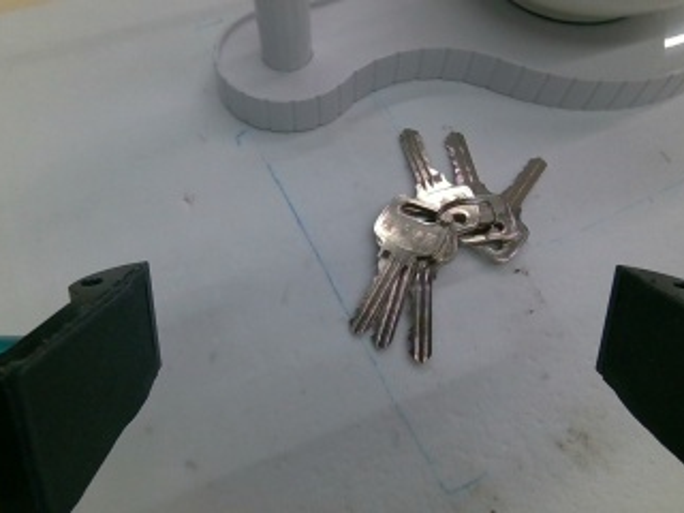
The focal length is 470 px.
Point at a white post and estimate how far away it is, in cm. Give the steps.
Location: (278, 52)
Endpoints: (261, 36), (308, 33)
Span in pixels = √((308 - 261)² + (36 - 33)²) = 47 px
Physical span ≈ 1.8 cm
Depth = focal length · physical span / span in pixels = 470 · 1.8 / 47 = 18.0 cm
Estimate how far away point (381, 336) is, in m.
0.150
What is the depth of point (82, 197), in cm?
17.3
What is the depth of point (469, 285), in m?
0.160
